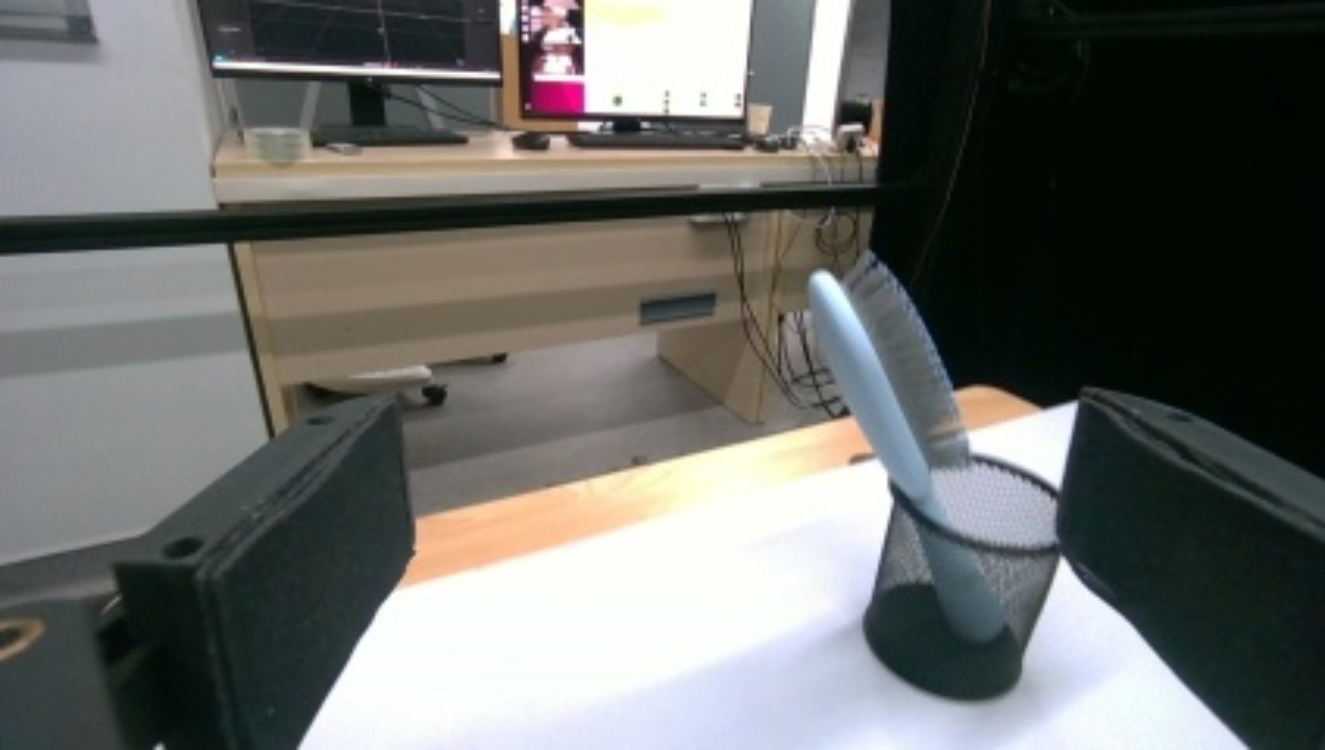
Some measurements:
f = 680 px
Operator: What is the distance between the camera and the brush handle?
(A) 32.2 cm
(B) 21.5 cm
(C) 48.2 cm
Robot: (A) 32.2 cm
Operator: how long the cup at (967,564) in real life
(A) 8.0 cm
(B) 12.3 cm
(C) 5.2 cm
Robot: (B) 12.3 cm
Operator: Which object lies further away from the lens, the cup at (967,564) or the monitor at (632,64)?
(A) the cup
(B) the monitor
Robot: (B) the monitor
